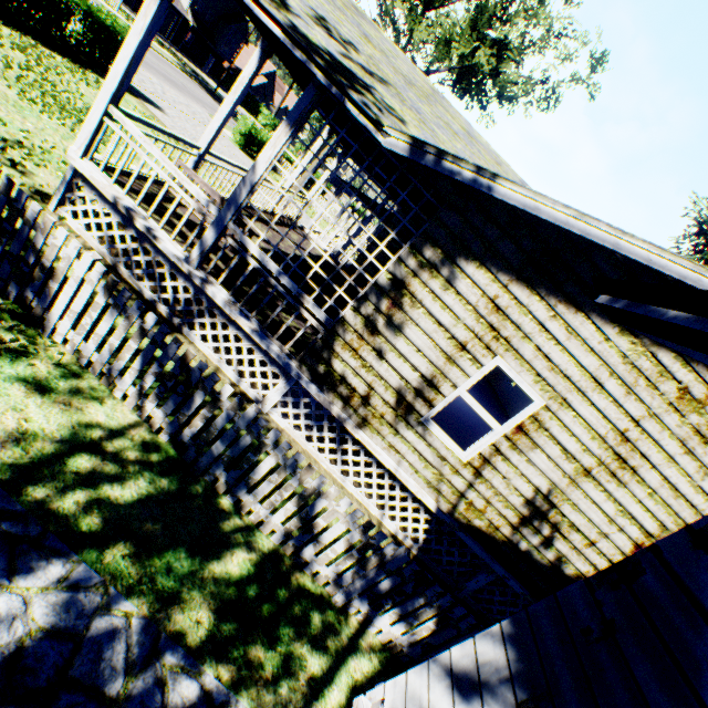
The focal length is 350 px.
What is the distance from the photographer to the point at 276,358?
5.89 meters

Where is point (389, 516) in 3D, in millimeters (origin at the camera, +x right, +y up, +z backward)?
(698, -3146, -6871)

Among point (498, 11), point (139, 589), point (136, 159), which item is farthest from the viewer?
point (498, 11)

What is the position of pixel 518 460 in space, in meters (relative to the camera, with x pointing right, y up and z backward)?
(2.64, -1.71, -5.68)

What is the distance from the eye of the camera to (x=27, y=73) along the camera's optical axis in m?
9.14

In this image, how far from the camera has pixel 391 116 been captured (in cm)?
480

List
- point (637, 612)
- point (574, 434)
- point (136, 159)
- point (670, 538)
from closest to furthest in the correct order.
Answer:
point (637, 612) < point (670, 538) < point (574, 434) < point (136, 159)

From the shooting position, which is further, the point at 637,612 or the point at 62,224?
the point at 62,224

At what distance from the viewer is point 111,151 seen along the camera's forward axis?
5.67 m

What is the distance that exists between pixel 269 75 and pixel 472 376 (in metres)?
76.3

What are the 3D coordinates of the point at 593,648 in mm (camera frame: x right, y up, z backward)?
(1362, -1677, -2014)

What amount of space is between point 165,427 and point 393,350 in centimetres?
334

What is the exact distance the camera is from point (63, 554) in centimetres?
304

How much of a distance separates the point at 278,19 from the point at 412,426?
574 cm

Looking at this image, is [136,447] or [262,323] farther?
[262,323]

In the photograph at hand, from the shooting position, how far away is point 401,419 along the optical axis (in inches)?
231

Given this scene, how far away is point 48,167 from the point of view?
22.3 feet

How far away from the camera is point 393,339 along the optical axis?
18.2ft

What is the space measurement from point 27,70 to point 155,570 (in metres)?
12.8

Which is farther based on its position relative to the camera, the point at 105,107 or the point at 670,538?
the point at 105,107

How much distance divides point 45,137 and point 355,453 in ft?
31.1

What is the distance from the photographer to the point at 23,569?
281cm

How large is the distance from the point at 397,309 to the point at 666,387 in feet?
12.9
